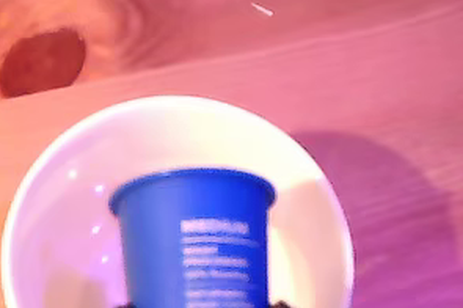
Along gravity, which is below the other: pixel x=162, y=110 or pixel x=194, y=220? It's pixel x=162, y=110.
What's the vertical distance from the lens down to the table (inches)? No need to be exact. It's 9 inches up.
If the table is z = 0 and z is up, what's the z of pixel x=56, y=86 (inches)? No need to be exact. Its height is 0 inches.
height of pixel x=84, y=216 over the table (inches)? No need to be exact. Its height is 2 inches.
